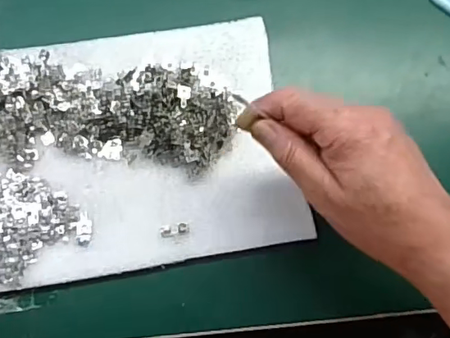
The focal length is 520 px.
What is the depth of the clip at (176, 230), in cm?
38.1
